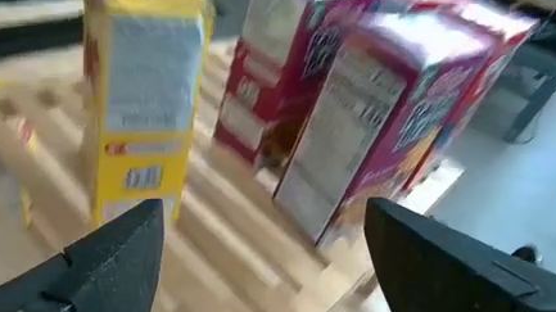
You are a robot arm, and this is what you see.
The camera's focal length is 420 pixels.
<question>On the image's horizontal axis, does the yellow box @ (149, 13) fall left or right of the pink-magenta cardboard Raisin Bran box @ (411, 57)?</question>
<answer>left</answer>
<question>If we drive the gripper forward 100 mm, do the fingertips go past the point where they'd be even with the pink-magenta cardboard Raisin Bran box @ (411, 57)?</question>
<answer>yes</answer>
